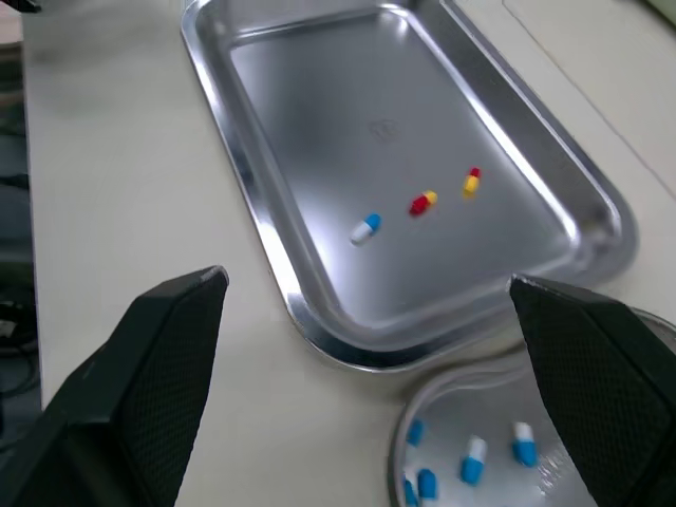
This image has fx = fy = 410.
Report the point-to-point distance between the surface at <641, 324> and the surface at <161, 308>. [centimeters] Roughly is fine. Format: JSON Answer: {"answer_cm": 8}
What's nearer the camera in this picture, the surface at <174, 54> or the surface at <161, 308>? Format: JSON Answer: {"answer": "surface at <161, 308>"}
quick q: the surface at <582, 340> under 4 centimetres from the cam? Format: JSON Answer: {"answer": false}
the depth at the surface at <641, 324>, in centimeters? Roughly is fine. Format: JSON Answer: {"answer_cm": 7}
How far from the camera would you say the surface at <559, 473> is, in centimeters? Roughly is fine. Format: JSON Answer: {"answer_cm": 19}
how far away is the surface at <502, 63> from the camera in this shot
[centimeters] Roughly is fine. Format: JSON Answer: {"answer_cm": 30}
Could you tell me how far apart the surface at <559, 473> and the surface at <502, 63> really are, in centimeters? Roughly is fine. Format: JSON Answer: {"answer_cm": 27}
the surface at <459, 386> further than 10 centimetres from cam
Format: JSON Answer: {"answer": true}
